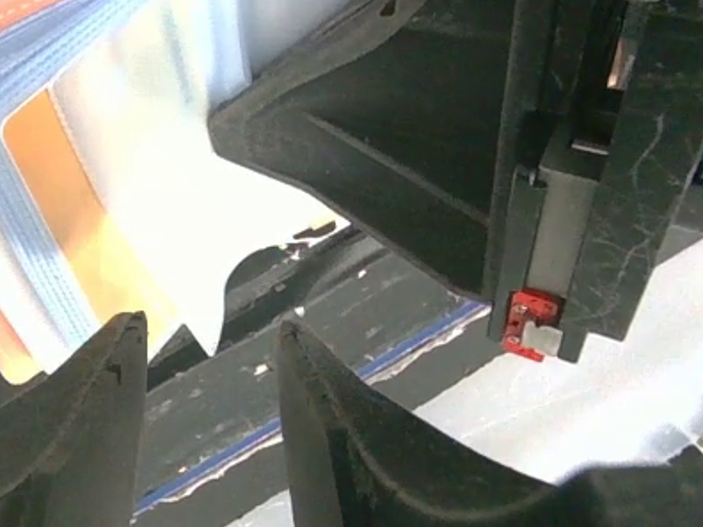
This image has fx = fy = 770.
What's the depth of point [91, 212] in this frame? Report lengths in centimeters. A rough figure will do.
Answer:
19 centimeters
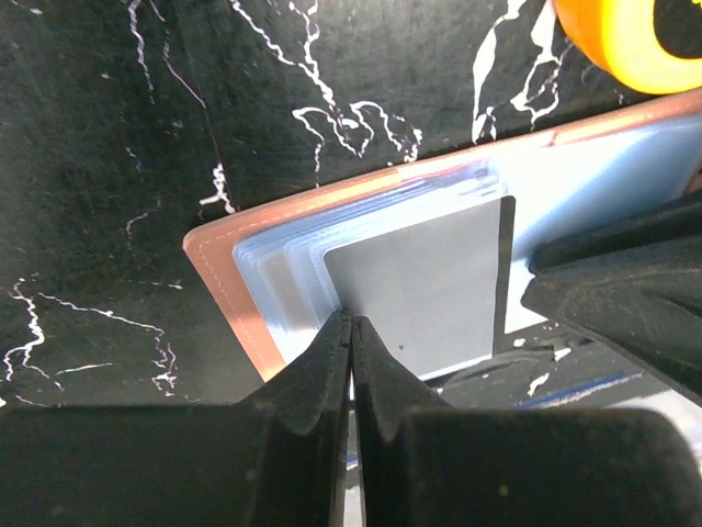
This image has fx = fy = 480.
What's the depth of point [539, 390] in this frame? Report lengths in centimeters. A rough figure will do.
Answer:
30 centimeters
